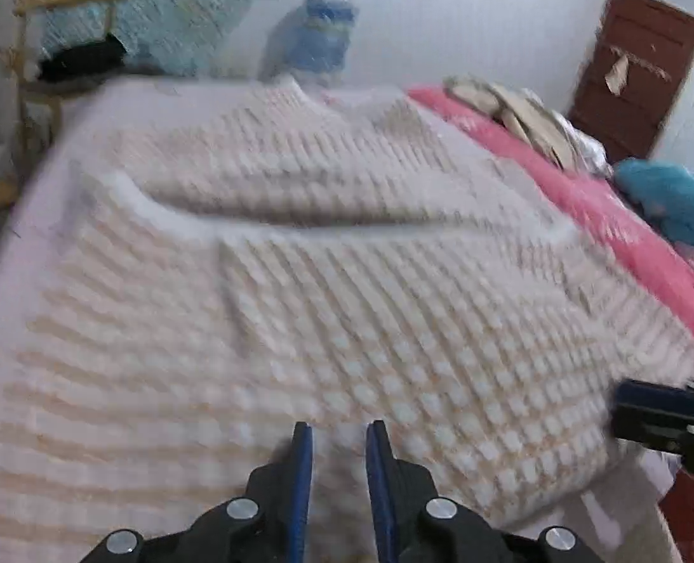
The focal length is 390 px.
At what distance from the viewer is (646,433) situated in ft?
0.454

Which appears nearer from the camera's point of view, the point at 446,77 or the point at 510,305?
the point at 510,305

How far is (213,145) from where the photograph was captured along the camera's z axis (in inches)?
10.44

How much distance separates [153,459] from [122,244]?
0.117 metres

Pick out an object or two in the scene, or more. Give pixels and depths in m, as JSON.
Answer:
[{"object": "large cream-and-tan checked knit", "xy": [331, 322], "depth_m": 0.165}]

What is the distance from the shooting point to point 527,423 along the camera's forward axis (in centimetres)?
14.4

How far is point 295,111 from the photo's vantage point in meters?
0.393

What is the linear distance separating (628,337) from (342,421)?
22.4cm

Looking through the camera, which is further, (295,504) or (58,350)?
(58,350)

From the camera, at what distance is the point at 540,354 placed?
0.565ft

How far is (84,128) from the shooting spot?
35.2cm

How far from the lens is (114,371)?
12.9 centimetres

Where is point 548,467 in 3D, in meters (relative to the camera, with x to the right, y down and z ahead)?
(0.083, 0.072, 0.130)

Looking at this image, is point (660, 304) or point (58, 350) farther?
point (660, 304)

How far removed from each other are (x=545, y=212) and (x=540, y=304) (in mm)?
213

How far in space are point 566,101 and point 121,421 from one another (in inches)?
135.04

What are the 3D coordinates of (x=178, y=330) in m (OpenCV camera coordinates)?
(-0.070, 0.019, 0.150)

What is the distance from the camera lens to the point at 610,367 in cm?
18.4
